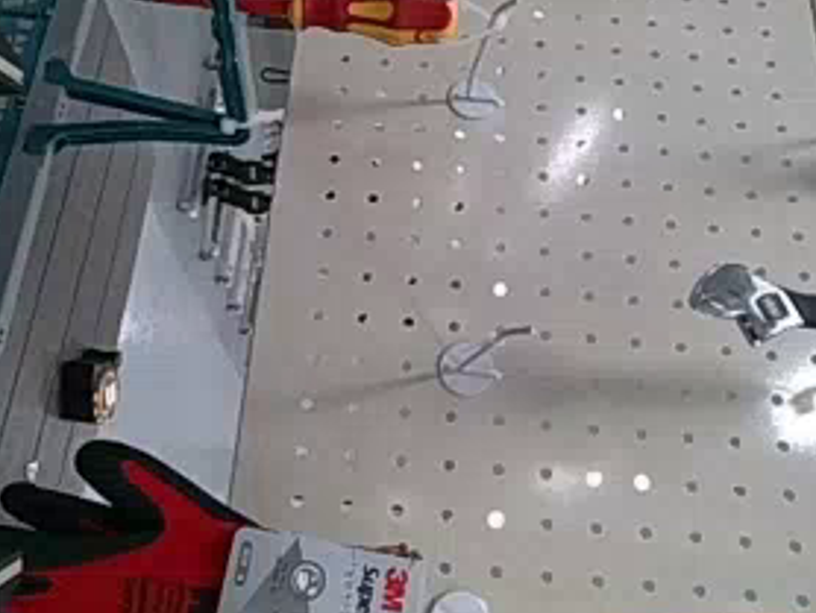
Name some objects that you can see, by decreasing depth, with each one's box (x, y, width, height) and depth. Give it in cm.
small black box: [59, 349, 61, 76]; 76.0 cm
white pegboard hook: [437, 326, 97, 73]; 39.5 cm

